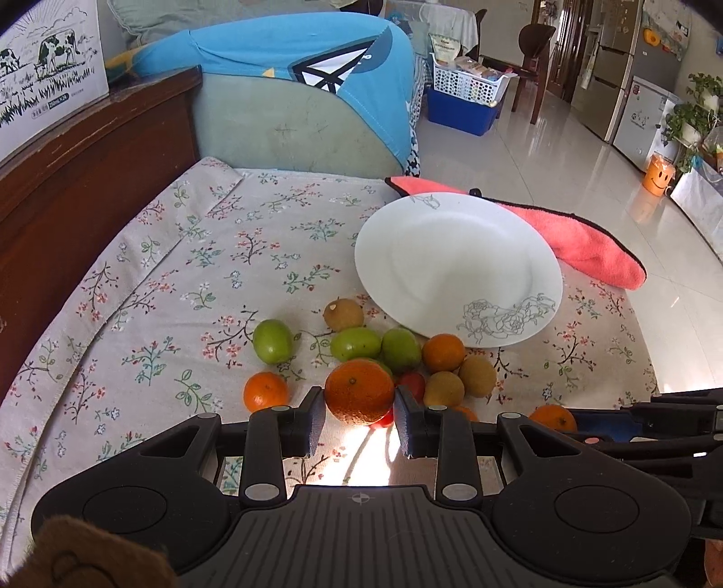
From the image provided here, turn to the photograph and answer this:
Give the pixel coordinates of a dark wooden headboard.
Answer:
(81,190)

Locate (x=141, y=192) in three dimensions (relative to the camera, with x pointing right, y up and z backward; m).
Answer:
(-0.269, 0.146, -0.327)

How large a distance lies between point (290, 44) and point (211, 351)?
0.38 m

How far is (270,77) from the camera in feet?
1.17

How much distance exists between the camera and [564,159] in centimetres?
155.4

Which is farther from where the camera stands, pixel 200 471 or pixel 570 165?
pixel 570 165

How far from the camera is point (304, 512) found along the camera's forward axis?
0.184 ft

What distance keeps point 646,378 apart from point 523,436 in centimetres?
29.9

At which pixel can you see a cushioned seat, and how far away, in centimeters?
[289, 121], 40.8 centimeters

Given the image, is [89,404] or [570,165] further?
[570,165]

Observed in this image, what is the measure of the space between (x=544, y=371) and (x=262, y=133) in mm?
460

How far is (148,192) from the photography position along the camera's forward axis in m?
0.34

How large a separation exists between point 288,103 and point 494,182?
41.30 inches

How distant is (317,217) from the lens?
1.258 feet

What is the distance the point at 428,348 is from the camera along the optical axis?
0.23 m

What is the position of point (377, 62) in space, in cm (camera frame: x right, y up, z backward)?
(1.9, 31.1, -33.5)

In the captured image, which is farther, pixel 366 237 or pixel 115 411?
pixel 366 237

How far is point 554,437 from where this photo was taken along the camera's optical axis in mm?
78

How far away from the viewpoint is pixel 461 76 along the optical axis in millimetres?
1357
